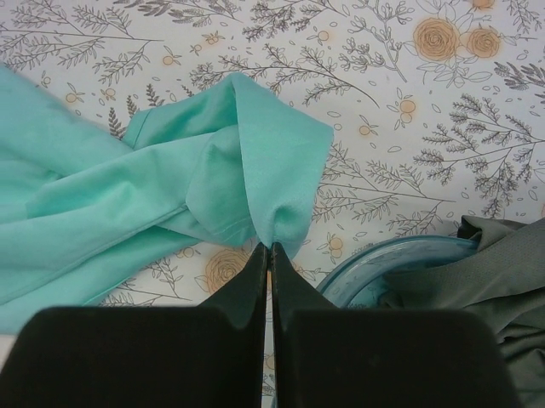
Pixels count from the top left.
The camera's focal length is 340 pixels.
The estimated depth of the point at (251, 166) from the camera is 17 cm.
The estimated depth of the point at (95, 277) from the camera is 25 cm.
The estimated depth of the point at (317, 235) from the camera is 27 cm.
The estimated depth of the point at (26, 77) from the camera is 28 cm.
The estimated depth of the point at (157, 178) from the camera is 23 cm.
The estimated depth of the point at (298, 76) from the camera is 28 cm.
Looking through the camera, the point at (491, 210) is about 27 cm away.
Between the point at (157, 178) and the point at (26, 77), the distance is 16 cm.
